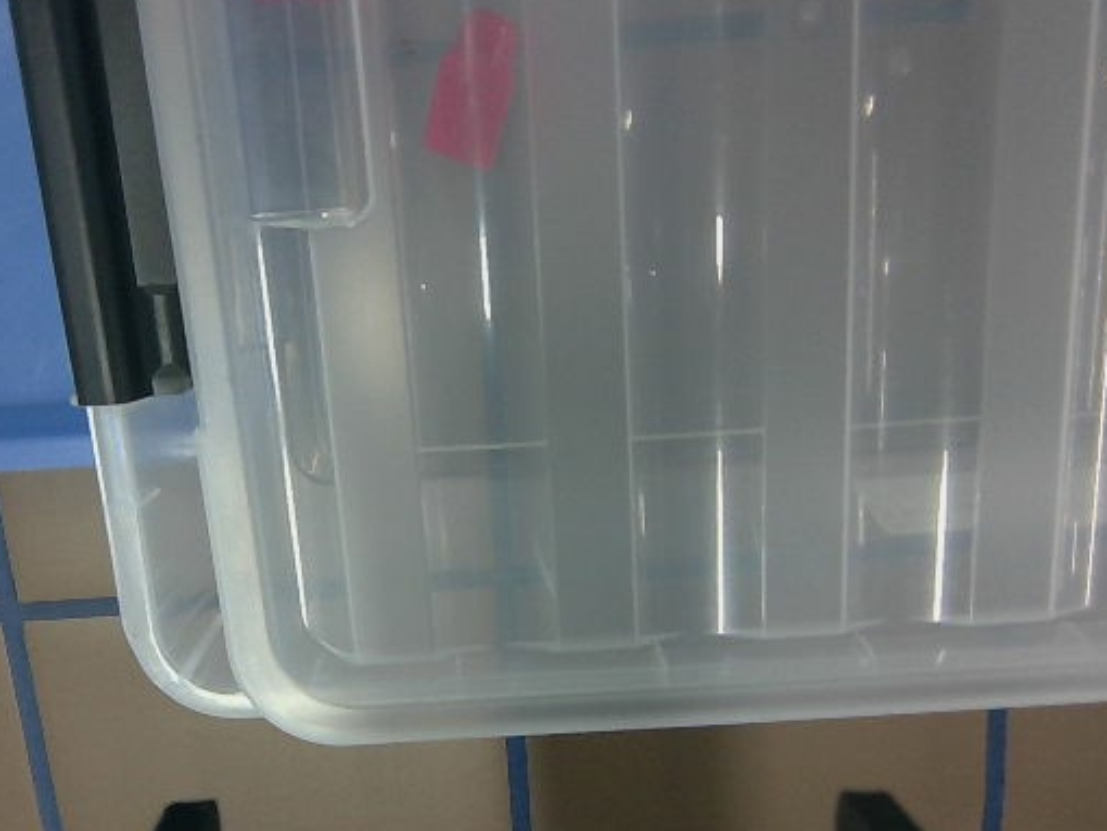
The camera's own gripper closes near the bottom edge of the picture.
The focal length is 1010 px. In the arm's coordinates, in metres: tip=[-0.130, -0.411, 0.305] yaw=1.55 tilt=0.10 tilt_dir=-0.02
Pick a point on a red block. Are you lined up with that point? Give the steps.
Red block: at (474, 92)
Going straight down, the gripper lands at: (475, 441)
Gap right in the image ≈ -0.003 m
Gap up in the image ≈ 0.130 m
Image right, in the arm's axes = (cos(yaw), sin(yaw)) = (cos(1.55), sin(1.55)) = (0.021, 1.000)
Image up, in the arm's axes = (-sin(yaw), cos(yaw)) = (-1.000, 0.021)
Move = gap right × image right + gap up × image up = -0.003 × (0.021, 1.000) + 0.130 × (-1.000, 0.021) = (-0.130, 0.000) m
Goal = tip + move = (-0.130, -0.411) + (-0.130, 0.000) = (-0.260, -0.411) m
Length of the move = √((-0.130)² + 0.000²) = 0.130 m
Lined up (within 0.02 m)? 0.130 ≥ 0.02, so no
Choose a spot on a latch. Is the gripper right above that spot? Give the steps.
Latch: at (92, 174)
Going straight down, the gripper lands at: (475, 441)
Gap right in the image ≈ -0.102 m
Gap up in the image ≈ 0.109 m
Image right, in the arm's axes = (cos(yaw), sin(yaw)) = (cos(1.55), sin(1.55)) = (0.021, 1.000)
Image up, in the arm's axes = (-sin(yaw), cos(yaw)) = (-1.000, 0.021)
Move = gap right × image right + gap up × image up = -0.102 × (0.021, 1.000) + 0.109 × (-1.000, 0.021) = (-0.111, -0.100) m
Goal = tip + move = (-0.130, -0.411) + (-0.111, -0.100) = (-0.241, -0.511) m
Length of the move = √((-0.111)² + (-0.100)²) = 0.149 m
Lined up (within 0.02 m)? 0.149 ≥ 0.02, so no
